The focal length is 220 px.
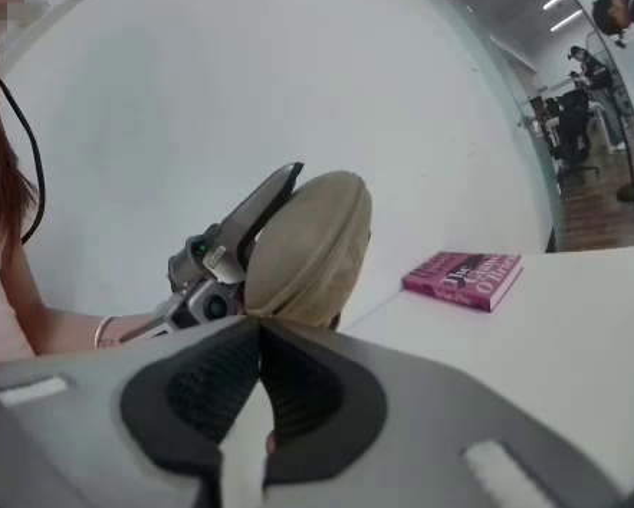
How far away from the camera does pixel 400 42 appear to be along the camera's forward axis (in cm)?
69.4

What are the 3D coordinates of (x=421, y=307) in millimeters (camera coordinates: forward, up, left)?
(497, -123, -238)

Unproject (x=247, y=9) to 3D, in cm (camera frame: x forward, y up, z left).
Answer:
(40.2, 77.3, 17.0)

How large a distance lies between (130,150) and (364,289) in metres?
0.618

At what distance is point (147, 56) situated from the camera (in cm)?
29.0

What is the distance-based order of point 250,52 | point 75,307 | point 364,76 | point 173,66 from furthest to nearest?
point 364,76
point 250,52
point 173,66
point 75,307

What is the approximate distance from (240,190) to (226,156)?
0.275ft

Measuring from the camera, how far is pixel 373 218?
554 millimetres

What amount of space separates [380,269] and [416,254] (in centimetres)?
13.9

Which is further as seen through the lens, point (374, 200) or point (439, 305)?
point (374, 200)

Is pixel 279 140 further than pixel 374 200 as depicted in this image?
No

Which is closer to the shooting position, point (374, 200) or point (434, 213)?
point (374, 200)

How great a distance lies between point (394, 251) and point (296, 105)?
1.481 feet

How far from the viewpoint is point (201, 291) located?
13.1 centimetres

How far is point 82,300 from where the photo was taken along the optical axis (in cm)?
28.0

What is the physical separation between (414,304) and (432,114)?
68.7 cm

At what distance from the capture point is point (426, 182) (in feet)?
2.142

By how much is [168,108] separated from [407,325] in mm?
697

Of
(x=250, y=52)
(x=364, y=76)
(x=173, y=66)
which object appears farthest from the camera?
(x=364, y=76)

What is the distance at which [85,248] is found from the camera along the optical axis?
0.278 meters

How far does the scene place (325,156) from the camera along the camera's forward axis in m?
0.498

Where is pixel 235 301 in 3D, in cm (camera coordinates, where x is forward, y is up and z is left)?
(14.8, -3.5, 5.7)

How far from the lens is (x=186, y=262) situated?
0.522 ft
